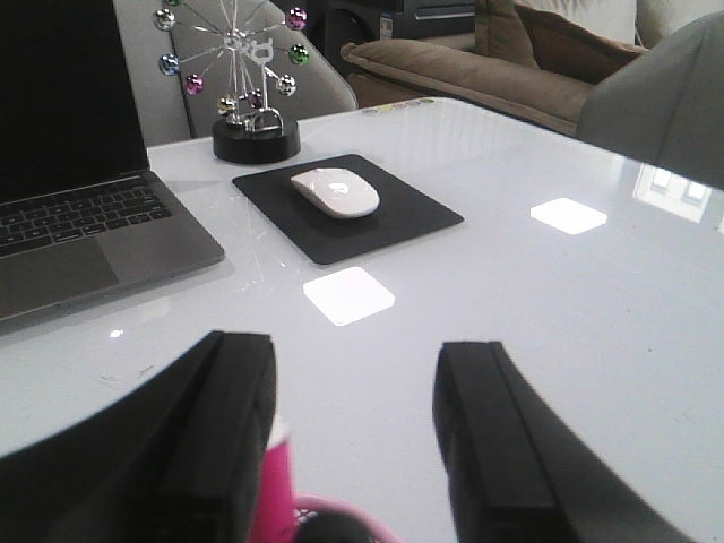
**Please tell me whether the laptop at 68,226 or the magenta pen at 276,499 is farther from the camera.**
The more distant is the laptop.

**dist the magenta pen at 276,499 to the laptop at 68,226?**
428 mm

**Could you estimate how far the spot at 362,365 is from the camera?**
It's 367 mm away.

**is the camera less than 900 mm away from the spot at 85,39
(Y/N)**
Y.

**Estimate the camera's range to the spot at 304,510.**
Approximately 173 mm.

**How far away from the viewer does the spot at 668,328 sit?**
It's about 406 mm away.

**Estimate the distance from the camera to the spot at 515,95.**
That's 1266 mm.

